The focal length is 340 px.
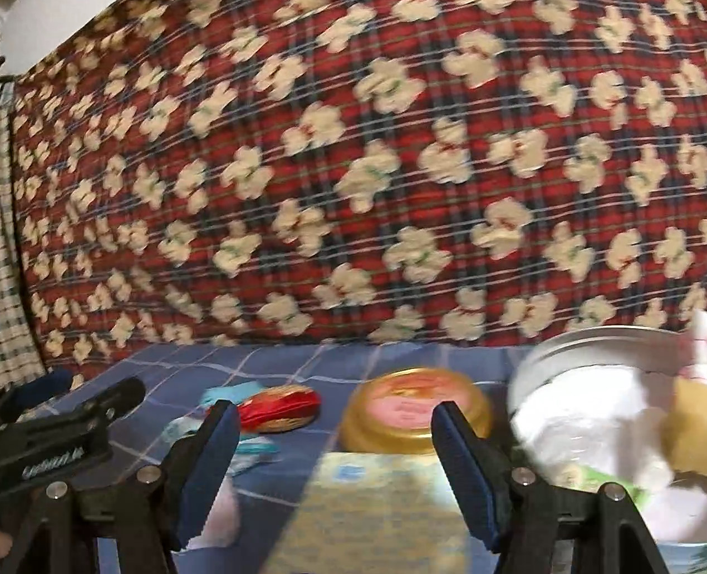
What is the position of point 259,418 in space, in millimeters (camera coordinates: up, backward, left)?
(-117, -281, 84)

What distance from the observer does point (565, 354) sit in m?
0.286

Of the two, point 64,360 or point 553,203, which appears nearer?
point 553,203

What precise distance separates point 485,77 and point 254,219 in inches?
13.55

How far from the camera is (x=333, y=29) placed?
0.350m

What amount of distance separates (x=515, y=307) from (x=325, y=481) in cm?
34.4

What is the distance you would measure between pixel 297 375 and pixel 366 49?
1.355ft

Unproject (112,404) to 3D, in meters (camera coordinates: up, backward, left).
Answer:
(-0.063, -0.147, 0.134)

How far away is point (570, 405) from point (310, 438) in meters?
0.245

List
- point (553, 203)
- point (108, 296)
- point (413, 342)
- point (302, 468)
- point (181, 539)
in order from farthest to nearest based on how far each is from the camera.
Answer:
1. point (108, 296)
2. point (413, 342)
3. point (553, 203)
4. point (302, 468)
5. point (181, 539)

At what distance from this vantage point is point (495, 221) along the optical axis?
378 mm

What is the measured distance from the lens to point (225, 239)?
459 mm

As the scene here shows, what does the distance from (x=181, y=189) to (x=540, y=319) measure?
536 mm

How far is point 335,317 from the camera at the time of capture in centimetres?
46.3

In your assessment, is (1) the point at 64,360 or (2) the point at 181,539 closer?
(2) the point at 181,539

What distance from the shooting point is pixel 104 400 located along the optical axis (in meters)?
0.145

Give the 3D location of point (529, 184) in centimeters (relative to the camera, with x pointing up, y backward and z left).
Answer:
(12.5, -35.6, -20.9)

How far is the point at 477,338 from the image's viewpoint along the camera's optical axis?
0.437m

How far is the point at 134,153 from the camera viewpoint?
0.451 meters

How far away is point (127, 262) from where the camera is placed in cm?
52.1

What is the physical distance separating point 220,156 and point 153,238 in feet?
0.608

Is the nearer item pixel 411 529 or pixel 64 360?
pixel 411 529

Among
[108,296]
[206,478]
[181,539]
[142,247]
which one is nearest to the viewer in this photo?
[181,539]
